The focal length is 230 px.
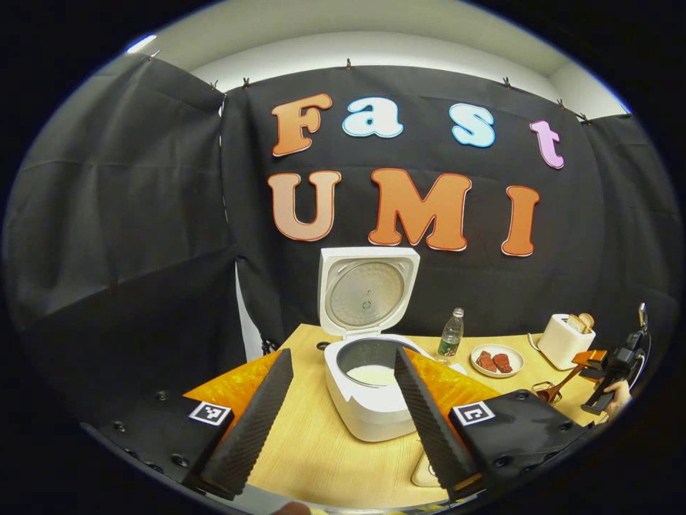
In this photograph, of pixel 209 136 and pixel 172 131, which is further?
pixel 209 136

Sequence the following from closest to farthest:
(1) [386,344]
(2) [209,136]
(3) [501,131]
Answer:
(1) [386,344], (3) [501,131], (2) [209,136]

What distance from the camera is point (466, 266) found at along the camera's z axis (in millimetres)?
774

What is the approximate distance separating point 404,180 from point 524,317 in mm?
845

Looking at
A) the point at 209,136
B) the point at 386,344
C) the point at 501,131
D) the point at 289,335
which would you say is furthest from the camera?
the point at 289,335

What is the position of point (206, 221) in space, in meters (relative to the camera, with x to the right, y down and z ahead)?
(-0.593, -0.181, 0.859)

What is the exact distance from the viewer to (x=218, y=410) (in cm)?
6.0

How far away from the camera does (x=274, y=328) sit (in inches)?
44.55

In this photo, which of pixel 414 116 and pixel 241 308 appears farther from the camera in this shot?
pixel 241 308

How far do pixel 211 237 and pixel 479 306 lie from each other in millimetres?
1182

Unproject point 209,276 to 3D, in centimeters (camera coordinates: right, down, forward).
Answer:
(-57.3, 9.1, 85.4)

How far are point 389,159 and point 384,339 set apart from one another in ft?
2.255

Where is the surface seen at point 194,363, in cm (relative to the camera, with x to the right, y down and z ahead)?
(-62.1, 50.1, 70.4)

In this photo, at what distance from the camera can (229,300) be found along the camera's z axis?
0.987 meters

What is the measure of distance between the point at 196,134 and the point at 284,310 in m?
1.065

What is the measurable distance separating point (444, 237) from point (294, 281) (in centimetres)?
67.0

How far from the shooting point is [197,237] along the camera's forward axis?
79.9cm

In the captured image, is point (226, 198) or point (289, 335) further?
point (289, 335)

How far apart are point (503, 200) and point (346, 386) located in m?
0.859

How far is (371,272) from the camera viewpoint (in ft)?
1.659

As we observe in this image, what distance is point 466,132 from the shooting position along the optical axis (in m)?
0.660

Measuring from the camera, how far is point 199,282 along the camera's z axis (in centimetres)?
79.1

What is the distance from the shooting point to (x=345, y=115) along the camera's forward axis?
75.5 centimetres
